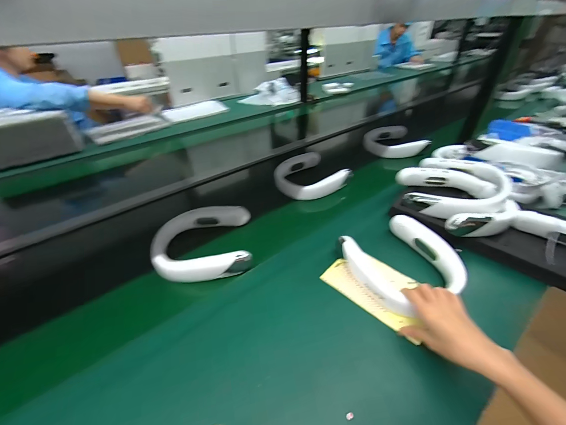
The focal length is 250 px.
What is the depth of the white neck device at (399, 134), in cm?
94.6
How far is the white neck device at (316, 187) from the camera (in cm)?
77.8
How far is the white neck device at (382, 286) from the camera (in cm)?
48.0
